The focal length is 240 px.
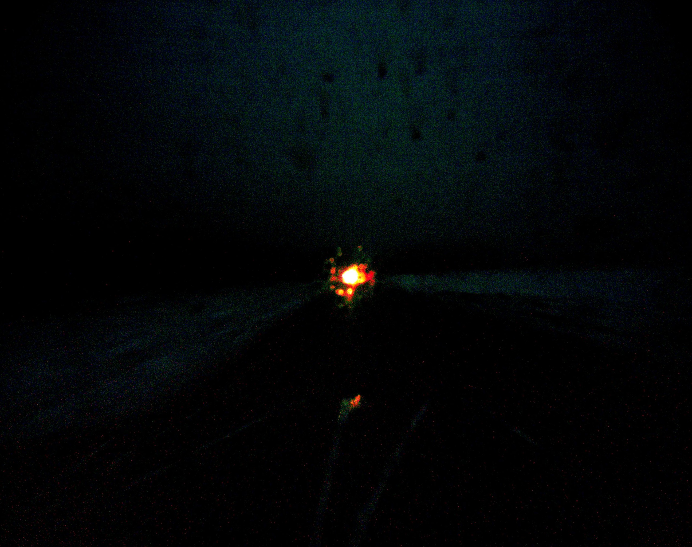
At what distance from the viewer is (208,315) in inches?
639

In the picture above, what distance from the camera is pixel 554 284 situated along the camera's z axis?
19.4 m

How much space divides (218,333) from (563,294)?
16.8 m

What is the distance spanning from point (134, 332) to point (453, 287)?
23.1 m

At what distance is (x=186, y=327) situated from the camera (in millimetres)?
12283

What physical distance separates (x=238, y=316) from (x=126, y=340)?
531 centimetres

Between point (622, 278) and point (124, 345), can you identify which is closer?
point (124, 345)

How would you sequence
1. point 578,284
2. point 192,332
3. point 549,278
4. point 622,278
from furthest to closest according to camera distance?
point 549,278 → point 622,278 → point 578,284 → point 192,332

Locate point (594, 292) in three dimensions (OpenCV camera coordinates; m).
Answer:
(12.73, 0.86, 12.54)

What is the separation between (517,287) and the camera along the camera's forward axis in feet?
59.9

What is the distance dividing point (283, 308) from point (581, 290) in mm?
17785

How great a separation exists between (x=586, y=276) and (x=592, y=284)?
35.6 feet

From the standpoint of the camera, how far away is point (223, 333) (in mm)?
8627

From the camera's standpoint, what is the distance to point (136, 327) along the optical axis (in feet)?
42.9

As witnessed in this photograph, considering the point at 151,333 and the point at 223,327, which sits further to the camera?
the point at 151,333

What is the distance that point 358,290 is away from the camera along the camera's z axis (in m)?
24.9

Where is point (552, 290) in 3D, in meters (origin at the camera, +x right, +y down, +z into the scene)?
(12.25, 0.87, 14.53)

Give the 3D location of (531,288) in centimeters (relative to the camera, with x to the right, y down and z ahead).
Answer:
(1323, 89, 1741)

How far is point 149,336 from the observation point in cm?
1057

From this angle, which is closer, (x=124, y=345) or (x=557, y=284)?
(x=124, y=345)

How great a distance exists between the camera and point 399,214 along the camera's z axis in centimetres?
101

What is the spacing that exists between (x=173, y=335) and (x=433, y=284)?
26903 mm

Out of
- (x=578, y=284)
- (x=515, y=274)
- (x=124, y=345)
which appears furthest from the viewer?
(x=515, y=274)
